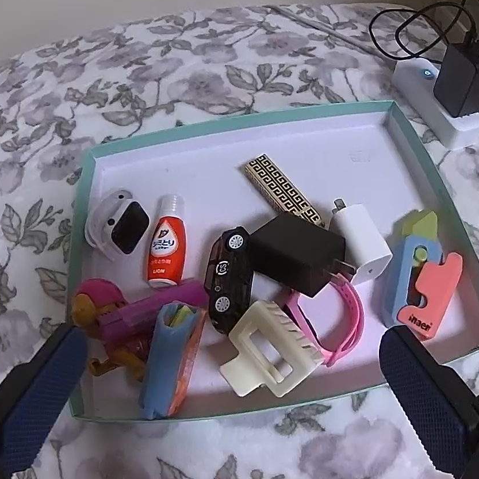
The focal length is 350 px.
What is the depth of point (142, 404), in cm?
18.8
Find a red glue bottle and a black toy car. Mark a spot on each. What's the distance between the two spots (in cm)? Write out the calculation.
Red glue bottle: pixel (167, 244), depth ≈ 25.4 cm
Black toy car: pixel (228, 278), depth ≈ 22.4 cm
Gap across the image ≈ 4.8 cm
Depth gap = 25.4 - 22.4 = 3.0 cm
Total distance = √(gap across the image² + depth gap²) = √(4.8² + 3.0²) = 5.7 cm
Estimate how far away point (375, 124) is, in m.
0.319
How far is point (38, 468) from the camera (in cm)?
19.1
